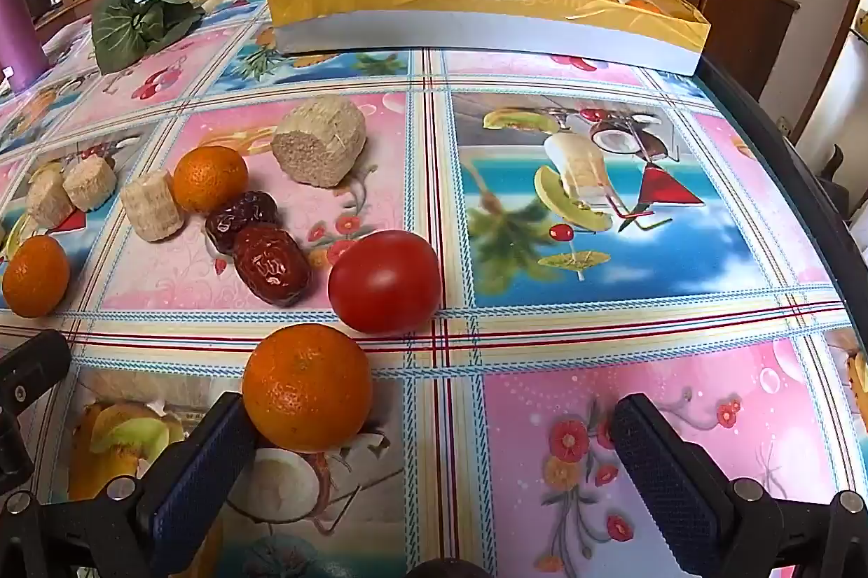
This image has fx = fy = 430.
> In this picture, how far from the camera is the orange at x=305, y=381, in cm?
About 9.5 centimeters.
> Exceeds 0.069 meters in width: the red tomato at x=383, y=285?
No
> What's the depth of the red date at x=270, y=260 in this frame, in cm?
The depth is 12.6 centimeters.
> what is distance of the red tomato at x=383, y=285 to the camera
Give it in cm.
Around 11.2 centimeters.
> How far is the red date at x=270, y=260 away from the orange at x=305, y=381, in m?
Estimated: 0.047 meters.
